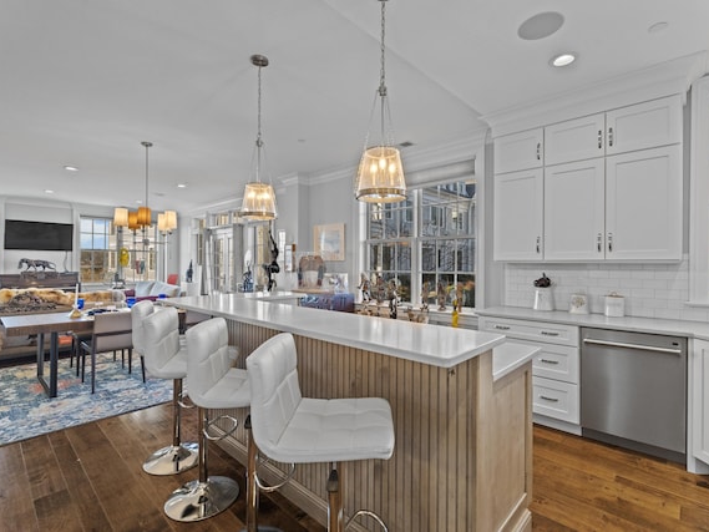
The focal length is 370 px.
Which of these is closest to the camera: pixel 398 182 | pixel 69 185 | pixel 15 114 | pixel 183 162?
pixel 398 182

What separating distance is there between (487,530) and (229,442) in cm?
186

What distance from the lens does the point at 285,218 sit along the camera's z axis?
6.39 metres

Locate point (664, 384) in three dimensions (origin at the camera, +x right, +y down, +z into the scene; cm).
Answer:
(207, 79, 238)

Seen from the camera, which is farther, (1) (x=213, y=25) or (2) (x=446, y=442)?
(1) (x=213, y=25)

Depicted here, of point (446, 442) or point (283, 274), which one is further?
point (283, 274)

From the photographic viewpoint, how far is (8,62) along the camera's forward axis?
2.82m

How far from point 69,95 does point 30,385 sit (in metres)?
3.05

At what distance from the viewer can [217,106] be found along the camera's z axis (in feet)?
11.6

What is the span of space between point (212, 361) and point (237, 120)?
284cm

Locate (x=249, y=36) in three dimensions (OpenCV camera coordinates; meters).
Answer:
(-0.68, -1.50, 2.44)

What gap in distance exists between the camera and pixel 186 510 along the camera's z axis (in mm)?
2018

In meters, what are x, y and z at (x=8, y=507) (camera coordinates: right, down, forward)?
(-1.90, 1.33, 2.10)

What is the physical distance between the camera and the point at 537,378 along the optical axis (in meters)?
2.97

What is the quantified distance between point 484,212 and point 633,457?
2.49 metres

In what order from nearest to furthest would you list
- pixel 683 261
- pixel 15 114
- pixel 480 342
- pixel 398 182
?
pixel 480 342, pixel 398 182, pixel 683 261, pixel 15 114

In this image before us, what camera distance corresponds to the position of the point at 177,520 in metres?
1.96

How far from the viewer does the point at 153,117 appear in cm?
382

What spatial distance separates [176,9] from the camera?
7.21 feet

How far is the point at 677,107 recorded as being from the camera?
2.56 metres

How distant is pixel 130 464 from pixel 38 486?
47 cm

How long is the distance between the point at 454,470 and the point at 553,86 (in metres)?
2.89
